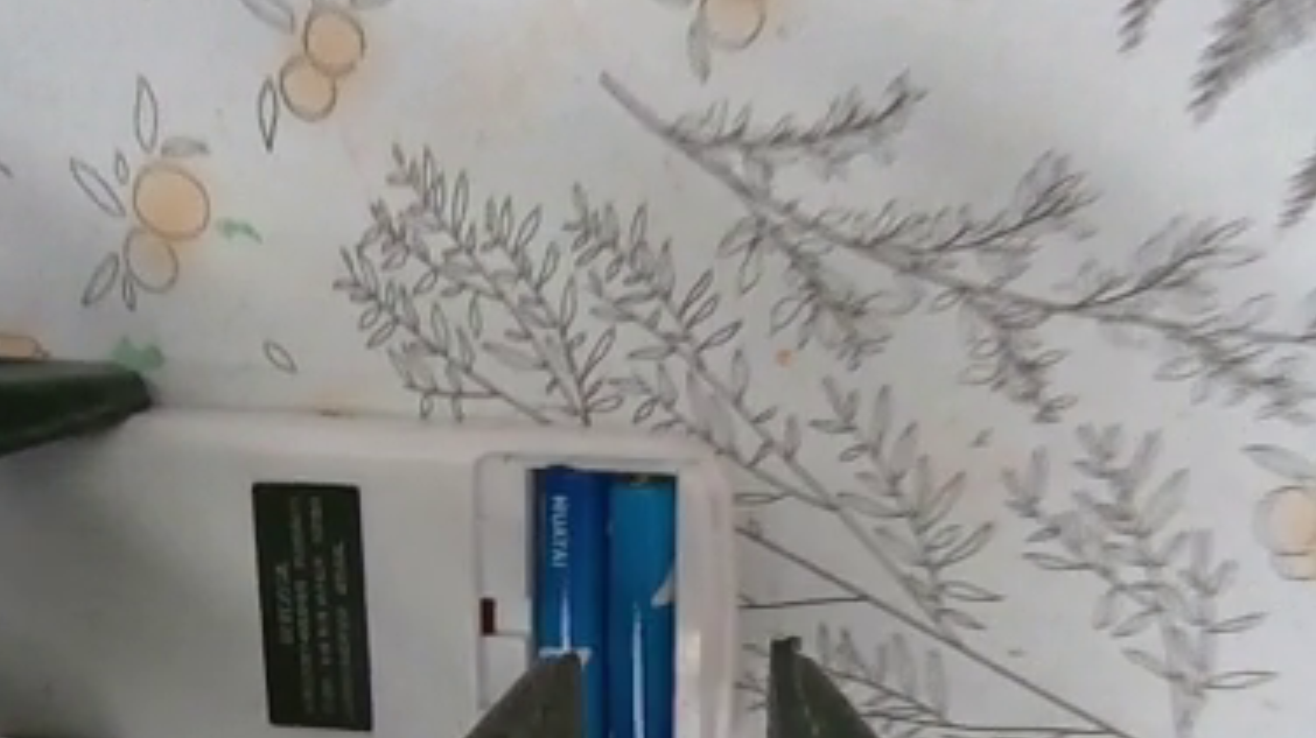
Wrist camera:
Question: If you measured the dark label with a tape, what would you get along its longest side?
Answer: Probably 0.036 m.

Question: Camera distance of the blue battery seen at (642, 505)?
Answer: Its depth is about 0.192 m.

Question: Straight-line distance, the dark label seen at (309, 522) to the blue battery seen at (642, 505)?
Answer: About 0.048 m.

